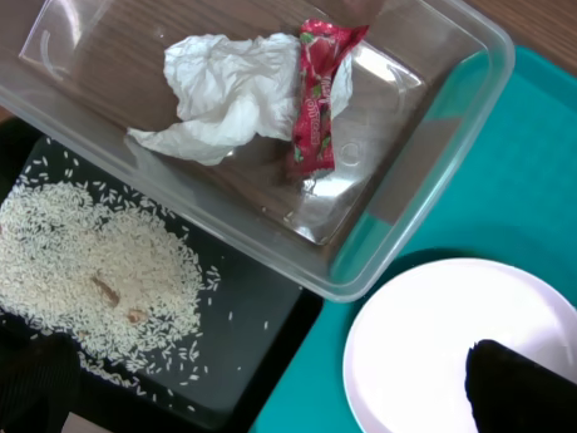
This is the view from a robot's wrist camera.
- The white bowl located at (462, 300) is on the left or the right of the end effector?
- Right
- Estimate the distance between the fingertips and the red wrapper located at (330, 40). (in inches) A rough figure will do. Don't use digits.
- Ten inches
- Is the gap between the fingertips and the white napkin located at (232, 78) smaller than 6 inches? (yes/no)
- No
